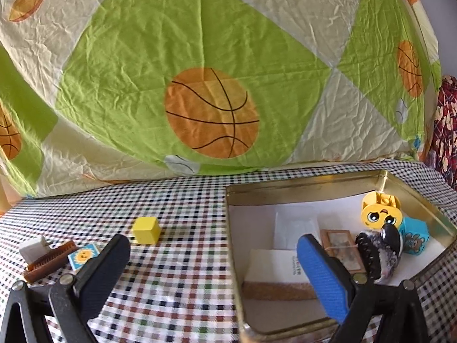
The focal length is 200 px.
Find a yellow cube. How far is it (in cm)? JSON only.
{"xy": [146, 230], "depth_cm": 23.5}
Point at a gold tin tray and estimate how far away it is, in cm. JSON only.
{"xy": [340, 180], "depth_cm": 26.2}
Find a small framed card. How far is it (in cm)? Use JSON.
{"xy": [340, 247], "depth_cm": 17.2}
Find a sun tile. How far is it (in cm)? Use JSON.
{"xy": [83, 255], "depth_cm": 18.1}
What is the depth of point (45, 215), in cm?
31.4
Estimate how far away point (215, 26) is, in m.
0.26
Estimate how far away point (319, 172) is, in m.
0.37
